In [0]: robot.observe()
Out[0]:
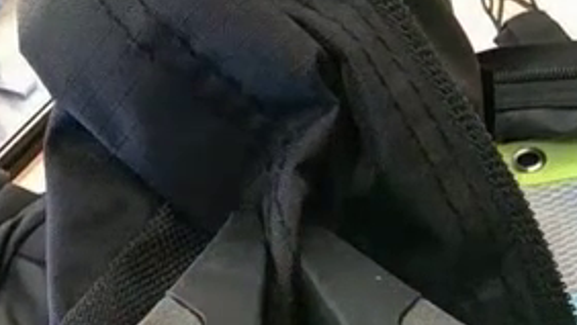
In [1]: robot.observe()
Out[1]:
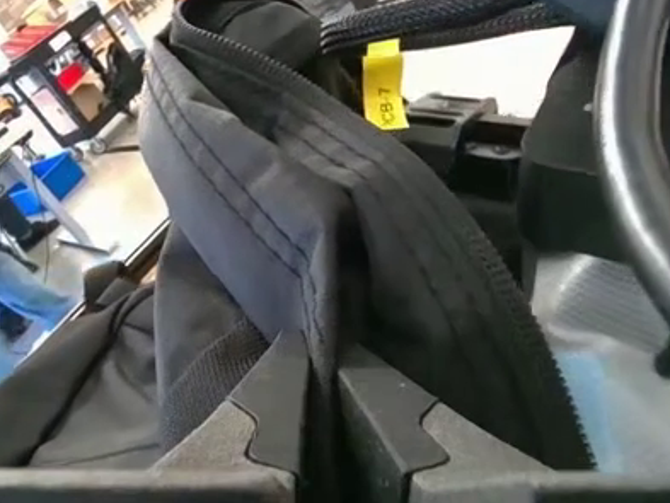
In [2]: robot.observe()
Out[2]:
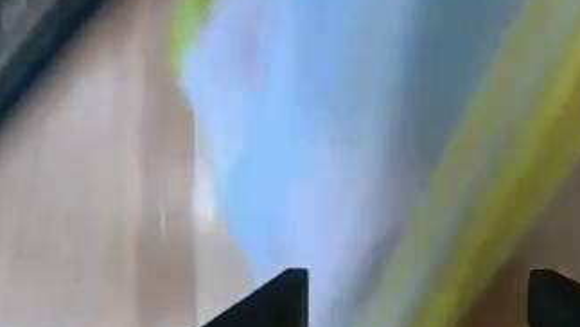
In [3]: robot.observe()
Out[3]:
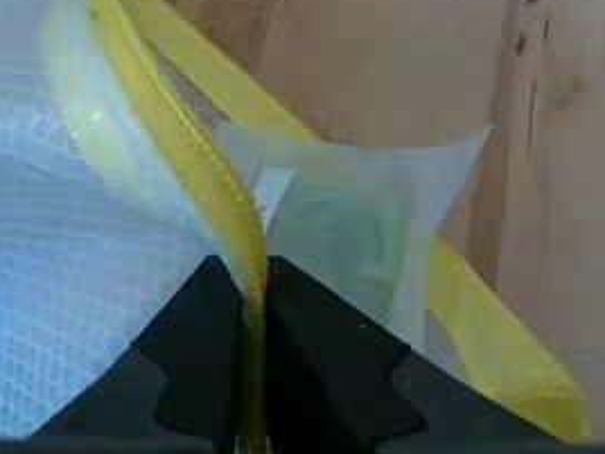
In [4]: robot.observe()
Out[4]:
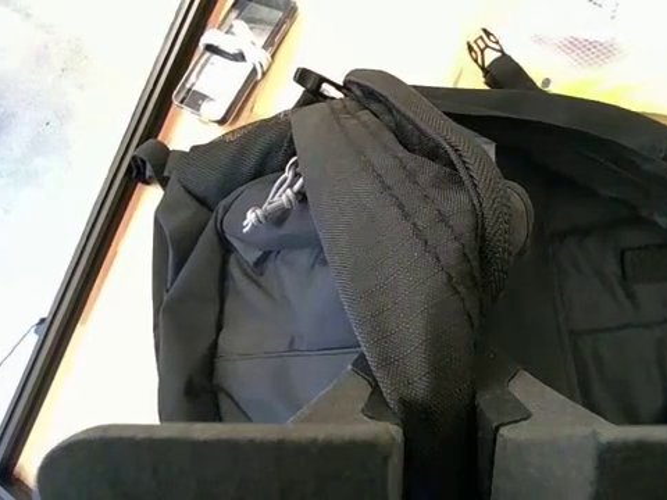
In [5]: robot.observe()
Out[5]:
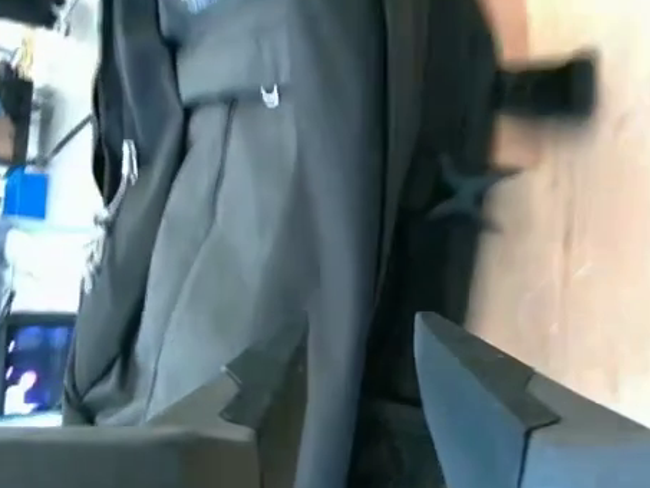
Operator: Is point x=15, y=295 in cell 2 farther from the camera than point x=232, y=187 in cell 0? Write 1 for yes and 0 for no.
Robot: 1
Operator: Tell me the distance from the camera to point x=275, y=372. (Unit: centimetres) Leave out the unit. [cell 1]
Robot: 8.2
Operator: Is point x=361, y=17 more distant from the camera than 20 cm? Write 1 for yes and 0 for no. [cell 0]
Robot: 0
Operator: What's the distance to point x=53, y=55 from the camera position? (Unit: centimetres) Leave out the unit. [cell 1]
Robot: 356.2
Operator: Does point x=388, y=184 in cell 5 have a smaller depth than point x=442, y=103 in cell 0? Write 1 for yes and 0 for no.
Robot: 0
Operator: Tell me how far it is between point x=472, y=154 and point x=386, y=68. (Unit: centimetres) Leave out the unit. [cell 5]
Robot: 6.6
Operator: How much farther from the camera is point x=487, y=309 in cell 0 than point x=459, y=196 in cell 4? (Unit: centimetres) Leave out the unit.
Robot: 2.3
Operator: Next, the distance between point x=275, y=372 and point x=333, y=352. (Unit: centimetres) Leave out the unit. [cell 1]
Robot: 1.4
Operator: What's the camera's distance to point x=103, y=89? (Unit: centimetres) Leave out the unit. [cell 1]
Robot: 387.2
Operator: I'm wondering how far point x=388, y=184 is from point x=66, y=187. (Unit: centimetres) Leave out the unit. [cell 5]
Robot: 360.6
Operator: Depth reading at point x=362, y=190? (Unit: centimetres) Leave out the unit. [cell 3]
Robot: 23.0
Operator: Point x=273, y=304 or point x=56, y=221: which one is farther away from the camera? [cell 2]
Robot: point x=56, y=221
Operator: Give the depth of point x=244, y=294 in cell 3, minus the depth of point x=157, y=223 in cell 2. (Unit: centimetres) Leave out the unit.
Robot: -19.3
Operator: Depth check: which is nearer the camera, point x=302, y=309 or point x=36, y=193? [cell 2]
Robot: point x=302, y=309
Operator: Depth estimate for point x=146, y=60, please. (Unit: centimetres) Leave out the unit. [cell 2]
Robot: 37.4
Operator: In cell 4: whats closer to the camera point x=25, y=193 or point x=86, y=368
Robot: point x=86, y=368
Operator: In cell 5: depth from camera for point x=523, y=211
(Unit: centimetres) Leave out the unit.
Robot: 20.9
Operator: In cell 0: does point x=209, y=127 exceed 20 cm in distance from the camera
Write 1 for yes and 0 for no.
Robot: 0
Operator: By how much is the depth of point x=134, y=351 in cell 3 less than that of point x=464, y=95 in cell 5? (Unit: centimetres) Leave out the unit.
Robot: 15.4
